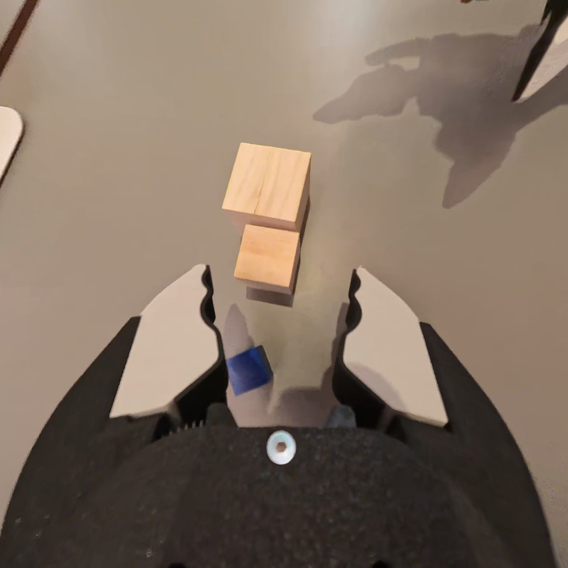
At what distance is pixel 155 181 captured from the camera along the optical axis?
224 mm

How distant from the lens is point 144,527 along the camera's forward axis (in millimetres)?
39

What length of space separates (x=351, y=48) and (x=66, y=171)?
0.30 metres

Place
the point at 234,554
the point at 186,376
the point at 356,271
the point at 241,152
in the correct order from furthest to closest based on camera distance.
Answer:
1. the point at 241,152
2. the point at 356,271
3. the point at 186,376
4. the point at 234,554

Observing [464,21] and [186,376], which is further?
[464,21]

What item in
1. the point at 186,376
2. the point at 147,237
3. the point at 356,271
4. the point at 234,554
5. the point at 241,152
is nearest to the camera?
the point at 234,554

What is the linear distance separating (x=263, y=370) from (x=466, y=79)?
0.31 metres

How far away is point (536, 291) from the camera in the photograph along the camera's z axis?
7.12 inches

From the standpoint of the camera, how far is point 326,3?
245 mm

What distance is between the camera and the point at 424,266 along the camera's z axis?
19.1 centimetres

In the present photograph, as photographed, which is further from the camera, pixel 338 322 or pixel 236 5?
pixel 236 5

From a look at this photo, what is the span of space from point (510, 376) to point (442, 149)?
0.19 m

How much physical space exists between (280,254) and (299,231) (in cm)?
3.9

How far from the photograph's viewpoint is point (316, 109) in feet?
0.74

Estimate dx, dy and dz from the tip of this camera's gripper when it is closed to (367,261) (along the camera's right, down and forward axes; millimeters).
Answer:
(69, -8, 52)

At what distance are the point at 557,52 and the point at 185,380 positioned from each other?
20.8 cm

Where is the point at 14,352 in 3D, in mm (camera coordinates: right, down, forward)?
(-231, 58, 204)

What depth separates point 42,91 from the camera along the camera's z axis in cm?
25.3

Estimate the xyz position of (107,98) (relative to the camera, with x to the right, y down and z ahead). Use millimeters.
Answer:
(-182, -191, 245)

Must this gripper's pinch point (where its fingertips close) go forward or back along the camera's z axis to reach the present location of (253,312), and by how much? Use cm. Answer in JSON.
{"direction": "forward", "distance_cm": 5.2}

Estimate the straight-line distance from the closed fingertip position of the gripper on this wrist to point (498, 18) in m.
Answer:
0.33

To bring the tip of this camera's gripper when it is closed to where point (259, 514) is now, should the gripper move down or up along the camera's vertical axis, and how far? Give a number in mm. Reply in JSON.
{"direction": "down", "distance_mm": 49}

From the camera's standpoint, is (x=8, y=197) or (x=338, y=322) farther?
(x=8, y=197)

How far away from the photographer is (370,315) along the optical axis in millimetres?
91

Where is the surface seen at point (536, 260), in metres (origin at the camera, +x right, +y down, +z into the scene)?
(0.195, -0.018, 0.185)

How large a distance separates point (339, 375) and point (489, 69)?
31.5 cm

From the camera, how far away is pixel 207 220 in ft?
0.70
